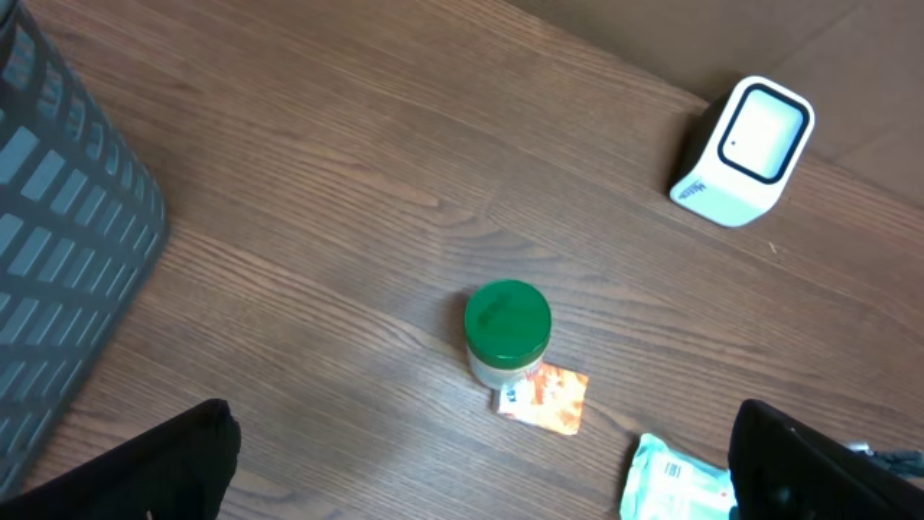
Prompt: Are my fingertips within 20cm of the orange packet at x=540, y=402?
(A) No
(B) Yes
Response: (A)

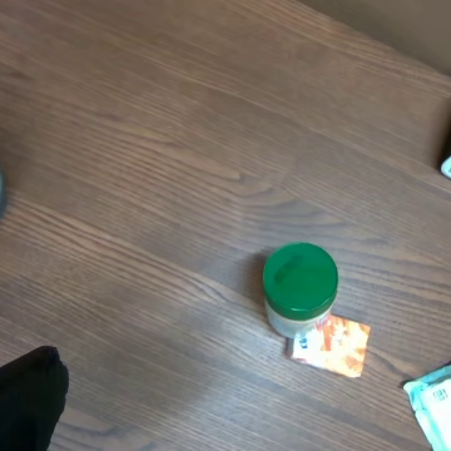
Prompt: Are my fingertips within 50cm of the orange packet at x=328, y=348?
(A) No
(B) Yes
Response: (B)

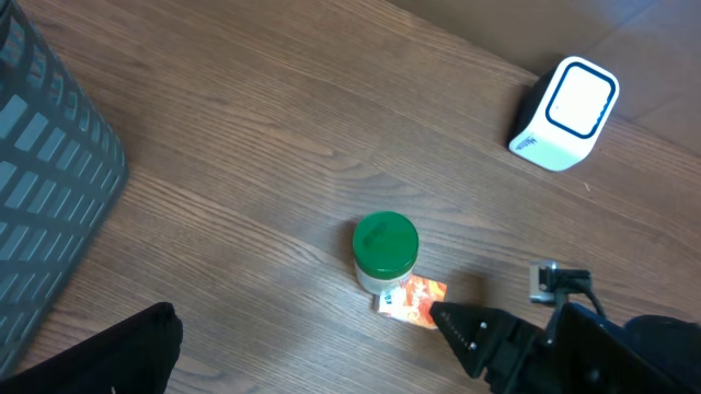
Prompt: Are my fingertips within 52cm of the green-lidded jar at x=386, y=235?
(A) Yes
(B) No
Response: (A)

